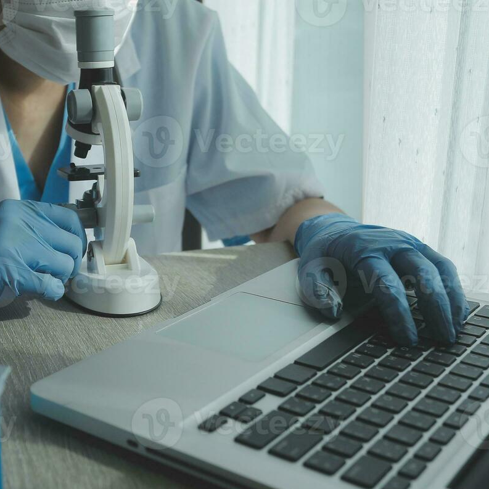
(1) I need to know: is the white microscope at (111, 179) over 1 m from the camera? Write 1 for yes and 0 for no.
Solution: 0
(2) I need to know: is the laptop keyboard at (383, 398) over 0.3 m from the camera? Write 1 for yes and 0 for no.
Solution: 1
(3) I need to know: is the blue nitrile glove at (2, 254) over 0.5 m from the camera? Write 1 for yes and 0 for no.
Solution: 1
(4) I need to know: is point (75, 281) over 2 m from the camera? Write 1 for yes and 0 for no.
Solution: 0
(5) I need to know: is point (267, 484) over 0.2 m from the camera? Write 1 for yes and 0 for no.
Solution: 1
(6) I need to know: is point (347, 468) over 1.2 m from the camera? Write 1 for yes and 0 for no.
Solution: 0
